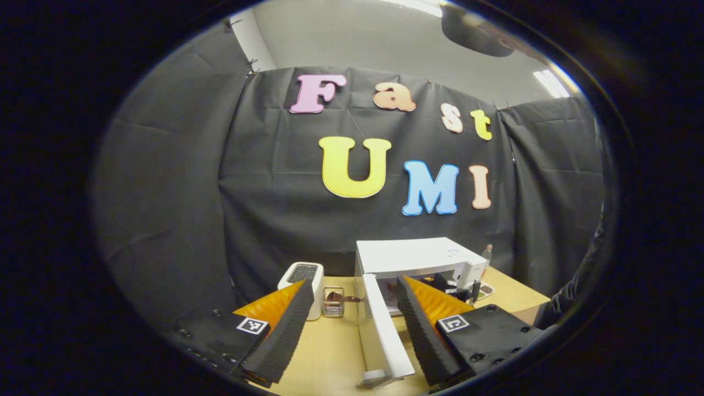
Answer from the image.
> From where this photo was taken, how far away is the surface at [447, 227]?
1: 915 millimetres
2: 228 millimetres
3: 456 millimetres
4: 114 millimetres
1
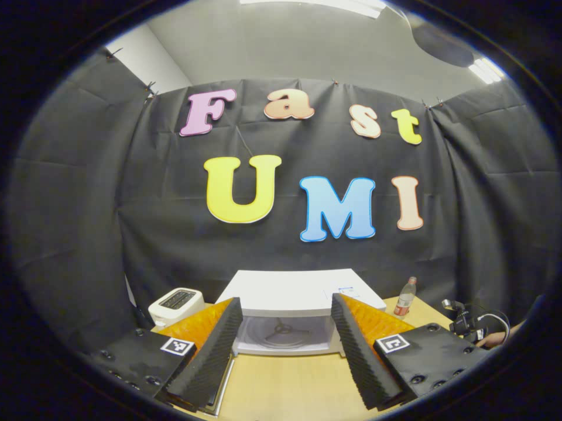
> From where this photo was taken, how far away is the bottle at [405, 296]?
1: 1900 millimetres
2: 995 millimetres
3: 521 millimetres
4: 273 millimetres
3
